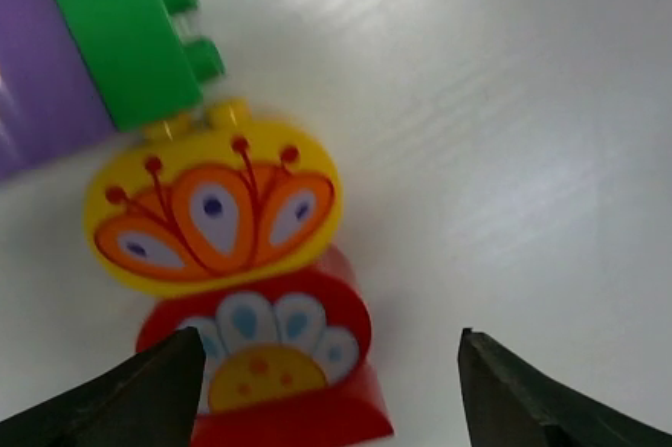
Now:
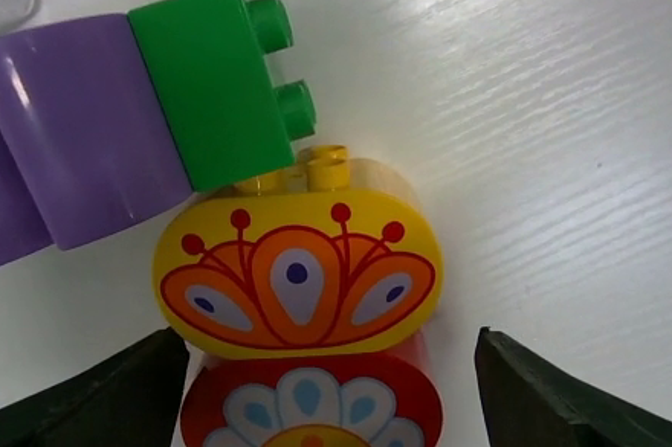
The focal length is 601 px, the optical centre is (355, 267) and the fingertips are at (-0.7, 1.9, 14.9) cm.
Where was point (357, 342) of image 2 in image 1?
[278, 261]
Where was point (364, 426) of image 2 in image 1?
[301, 340]
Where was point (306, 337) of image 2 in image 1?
[232, 265]
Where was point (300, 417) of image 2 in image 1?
[242, 341]
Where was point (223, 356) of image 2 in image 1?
[163, 295]
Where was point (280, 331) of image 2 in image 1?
[208, 263]
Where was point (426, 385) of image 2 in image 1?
[349, 292]
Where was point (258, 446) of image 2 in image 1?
[211, 376]
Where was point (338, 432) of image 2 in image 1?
[279, 350]
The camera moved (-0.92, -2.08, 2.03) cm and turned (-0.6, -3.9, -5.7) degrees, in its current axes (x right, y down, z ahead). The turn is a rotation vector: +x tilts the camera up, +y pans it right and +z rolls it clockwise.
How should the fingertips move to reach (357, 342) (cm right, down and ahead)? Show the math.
Match in image 1: (278, 261)
Lens distortion: small
With the camera's turn undone = (278, 261) rotated by (0.6, 3.9, 5.7) degrees = (320, 249)
Parallax in y = 249 − 342 = -93 px
Pixels from centre = 249 − 267 = -18 px
Depth = (focal length × move down − pixels from centre × move ahead) ÷ parallax = (601 × (-2.08) − (-18) × 2.03) ÷ (-93) = (-1250.08 − (-36.54)) ÷ (-93) = -1213.54 ÷ (-93) = 13.0 cm
Right of the camera = (x − centre x) × depth ÷ focal length = (357 − 355) × 13.0 ÷ 601 = 0.0 cm
Down from the camera = (y − centre y) × depth ÷ focal length = (342 − 267) × 13.0 ÷ 601 = 1.6 cm
Offset = (right, down, depth) − fingertips = (0.0, 1.6, 13.0) − (-0.7, 1.9, 14.9) = (0.7, -0.3, -1.9) cm
Between the fingers? maybe
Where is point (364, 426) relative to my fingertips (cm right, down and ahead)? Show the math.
Match in image 1: (301, 340)
Lens distortion: small
With the camera's turn undone = (301, 340) rotated by (0.6, 3.9, 5.7) degrees = (335, 330)
Parallax in y = 330 − 426 = -96 px
Pixels from centre = 330 − 267 = 63 px
Depth = (focal length × move down − pixels from centre × move ahead) ÷ parallax = (601 × (-2.08) − 63 × 2.03) ÷ (-96) = (-1250.08 − 127.89) ÷ (-96) = -1377.97 ÷ (-96) = 14.4 cm
Right of the camera = (x − centre x) × depth ÷ focal length = (364 − 355) × 14.4 ÷ 601 = 0.2 cm
Down from the camera = (y − centre y) × depth ÷ focal length = (426 − 267) × 14.4 ÷ 601 = 3.8 cm
Offset = (right, down, depth) − fingertips = (0.2, 3.8, 14.4) − (-0.7, 1.9, 14.9) = (0.9, 1.9, -0.5) cm
Between the fingers? yes
